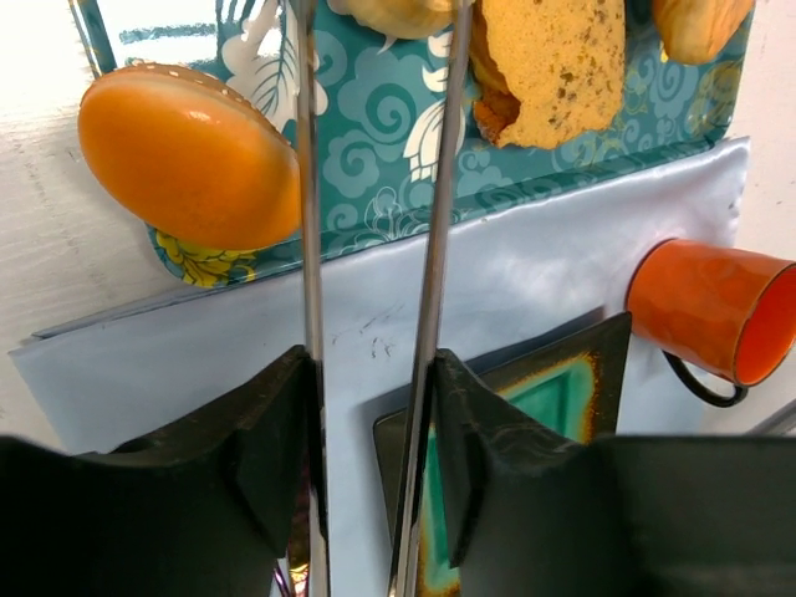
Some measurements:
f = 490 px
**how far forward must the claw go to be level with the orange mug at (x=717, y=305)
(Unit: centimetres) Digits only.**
11.7

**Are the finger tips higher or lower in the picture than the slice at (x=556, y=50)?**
lower

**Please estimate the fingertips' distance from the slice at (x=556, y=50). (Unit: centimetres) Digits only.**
17.9

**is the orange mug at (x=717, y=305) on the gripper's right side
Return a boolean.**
true

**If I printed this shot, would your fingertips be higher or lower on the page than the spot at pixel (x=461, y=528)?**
higher

